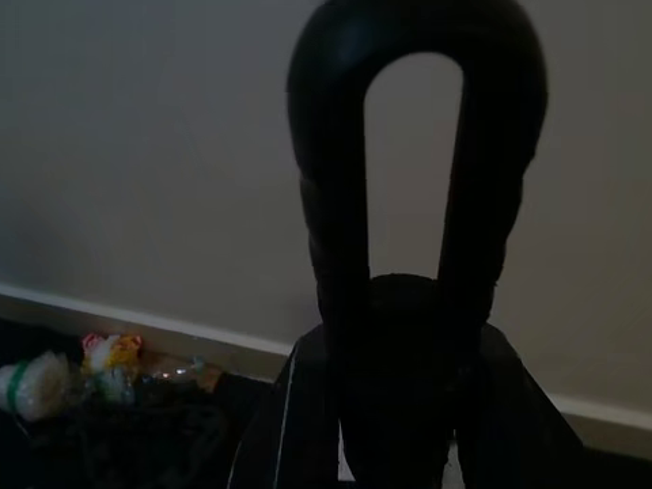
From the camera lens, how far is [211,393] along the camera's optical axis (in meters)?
0.855

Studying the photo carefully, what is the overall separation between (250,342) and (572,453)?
0.763 meters

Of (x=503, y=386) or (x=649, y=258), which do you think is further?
(x=649, y=258)

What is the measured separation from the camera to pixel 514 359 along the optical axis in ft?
0.267

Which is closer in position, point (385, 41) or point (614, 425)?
point (385, 41)

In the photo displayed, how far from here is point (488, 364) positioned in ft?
0.263

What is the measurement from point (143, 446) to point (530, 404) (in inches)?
32.45

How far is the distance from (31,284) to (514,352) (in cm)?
94.5

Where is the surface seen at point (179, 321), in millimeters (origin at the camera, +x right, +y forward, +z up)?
(-220, 837, -115)

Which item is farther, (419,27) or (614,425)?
(614,425)

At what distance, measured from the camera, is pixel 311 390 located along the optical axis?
0.254 feet

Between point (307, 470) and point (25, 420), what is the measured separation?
92.0 centimetres

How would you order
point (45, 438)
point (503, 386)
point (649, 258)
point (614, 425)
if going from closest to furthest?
1. point (503, 386)
2. point (649, 258)
3. point (614, 425)
4. point (45, 438)

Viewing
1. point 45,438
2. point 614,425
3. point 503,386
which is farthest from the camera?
point 45,438

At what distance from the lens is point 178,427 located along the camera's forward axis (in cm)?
81.3

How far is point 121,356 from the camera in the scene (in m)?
0.860

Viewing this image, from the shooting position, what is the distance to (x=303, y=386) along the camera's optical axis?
7.8 cm

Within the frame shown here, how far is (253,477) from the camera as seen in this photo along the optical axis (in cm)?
6.8

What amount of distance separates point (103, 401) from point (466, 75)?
2.851 ft

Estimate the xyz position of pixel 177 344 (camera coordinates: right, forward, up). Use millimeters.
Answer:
(-232, 867, -155)

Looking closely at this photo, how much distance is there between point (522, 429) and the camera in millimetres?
70

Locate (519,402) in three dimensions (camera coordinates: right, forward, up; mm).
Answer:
(26, 74, -21)

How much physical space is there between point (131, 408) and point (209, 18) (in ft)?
1.956
